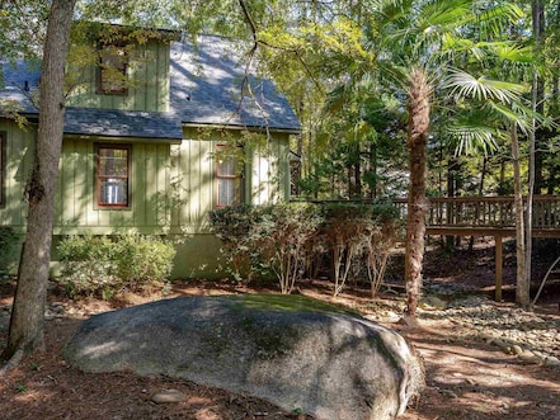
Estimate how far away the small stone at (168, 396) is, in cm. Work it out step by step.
Opposite edges: (151, 397), (185, 396)
True size ≈ 26.3 cm
Size in pixels = √((185 - 151)² + (397 - 396)²) = 34 px
Focal length ≈ 450 px
Distance from the camera = focal length · true size / size in pixels = 450 · 26.3 / 34 = 348.1 cm
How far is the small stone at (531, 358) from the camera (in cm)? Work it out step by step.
Opposite edges: (518, 353), (540, 363)
True size ≈ 34.6 cm
Size in pixels = √((540 - 518)² + (363 - 353)²) = 24 px
Distance from the camera = focal length · true size / size in pixels = 450 · 34.6 / 24 = 648.8 cm
